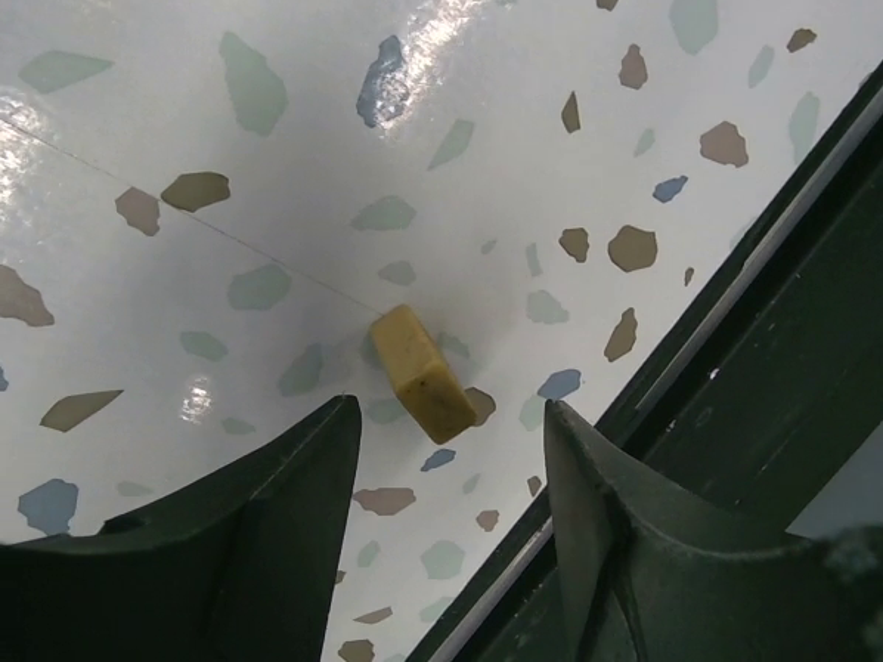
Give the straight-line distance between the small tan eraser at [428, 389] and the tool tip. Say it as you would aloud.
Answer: two centimetres
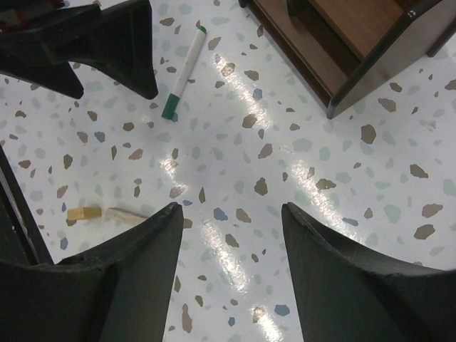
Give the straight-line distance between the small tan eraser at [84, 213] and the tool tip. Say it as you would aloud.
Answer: twenty-four centimetres
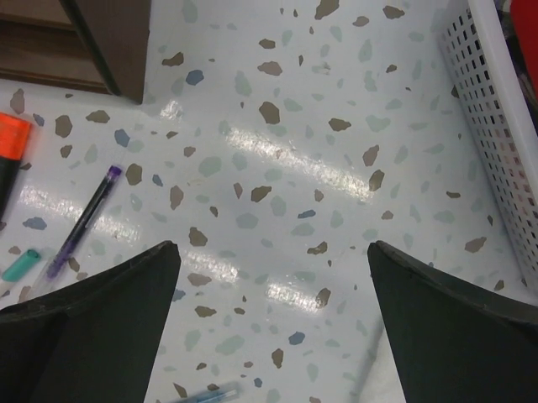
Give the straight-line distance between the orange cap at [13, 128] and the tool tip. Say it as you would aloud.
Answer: twenty-five centimetres
